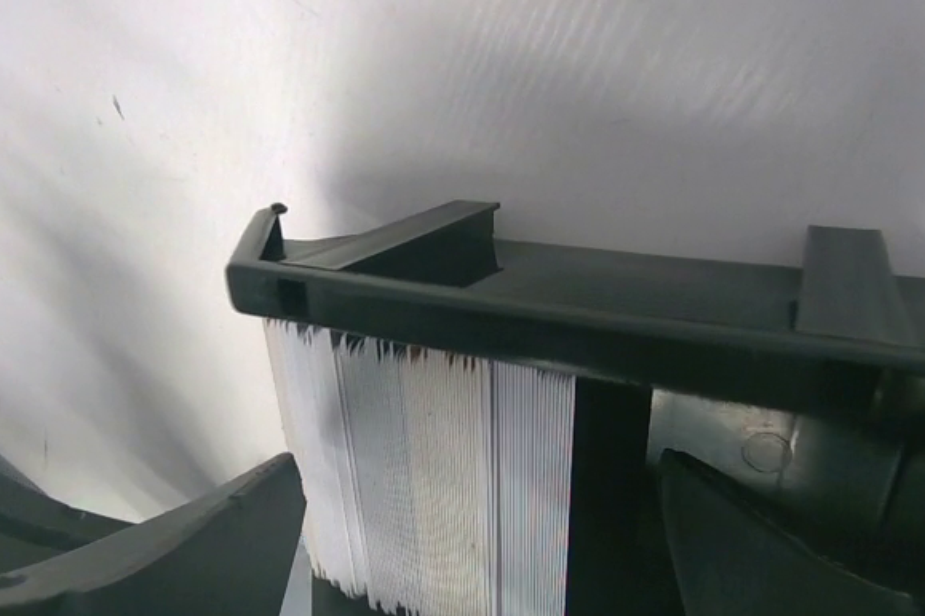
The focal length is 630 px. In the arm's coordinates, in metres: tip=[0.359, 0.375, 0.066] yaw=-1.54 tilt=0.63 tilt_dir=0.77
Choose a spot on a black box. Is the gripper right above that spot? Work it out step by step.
Black box: pixel (614, 311)
Spot straight below the gripper: (486, 454)
Offset right in the picture ~ 0.037 m
Offset up in the picture ~ 0.051 m
Picture right, in the arm's axes = (cos(yaw), sin(yaw)) = (cos(-1.54), sin(-1.54)) = (0.031, -1.000)
Picture up, in the arm's axes = (-sin(yaw), cos(yaw)) = (1.000, 0.031)
Move = offset right * picture right + offset up * picture up = 0.037 * (0.031, -1.000) + 0.051 * (1.000, 0.031) = (0.052, -0.035) m
Goal = tip + move = (0.359, 0.375) + (0.052, -0.035) = (0.411, 0.340) m
Length of the move = sqrt(0.052**2 + (-0.035)**2) = 0.063 m
Lined up (within 0.02 m)? 0.063 >= 0.02, so no
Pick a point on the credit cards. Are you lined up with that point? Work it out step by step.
Credit cards: pixel (436, 493)
Spot straight below the gripper: (486, 454)
Offset right in the picture ~ -0.006 m
Offset up in the picture ~ -0.004 m
Picture right, in the arm's axes = (cos(yaw), sin(yaw)) = (cos(-1.54), sin(-1.54)) = (0.031, -1.000)
Picture up, in the arm's axes = (-sin(yaw), cos(yaw)) = (1.000, 0.031)
Move = offset right * picture right + offset up * picture up = -0.006 * (0.031, -1.000) + (-0.004) * (1.000, 0.031) = (-0.004, 0.006) m
Goal = tip + move = (0.359, 0.375) + (-0.004, 0.006) = (0.355, 0.381) m
Length of the move = sqrt((-0.004)**2 + 0.006**2) = 0.007 m
Lined up (within 0.02 m)? 0.007 < 0.02, so yes
